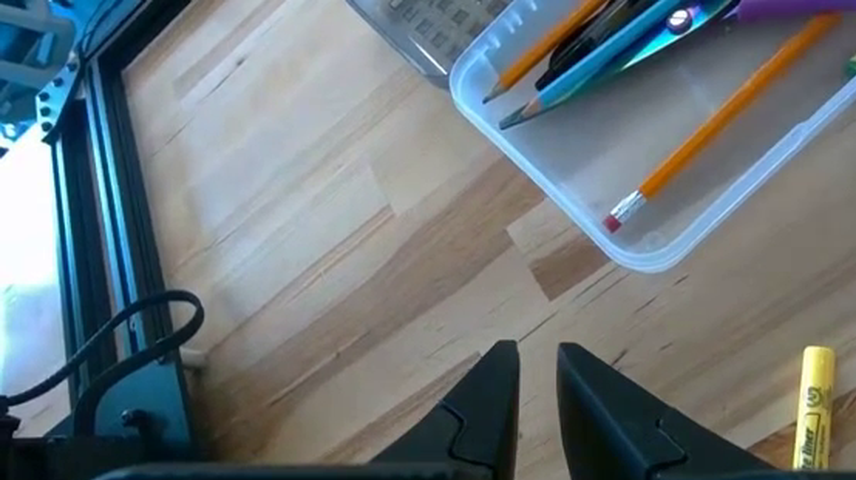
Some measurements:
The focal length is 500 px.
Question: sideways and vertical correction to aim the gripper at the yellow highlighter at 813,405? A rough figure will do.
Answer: 10 cm to the right / 4 cm down

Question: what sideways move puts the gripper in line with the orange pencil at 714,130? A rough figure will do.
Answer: 8 cm to the right

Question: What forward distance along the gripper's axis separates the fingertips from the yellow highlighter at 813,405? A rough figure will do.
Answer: 5 cm

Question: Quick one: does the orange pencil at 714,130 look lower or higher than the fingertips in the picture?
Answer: higher

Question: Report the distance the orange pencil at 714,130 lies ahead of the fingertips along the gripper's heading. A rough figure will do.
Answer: 12 cm

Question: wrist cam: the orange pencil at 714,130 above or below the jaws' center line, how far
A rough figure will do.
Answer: 4 cm up

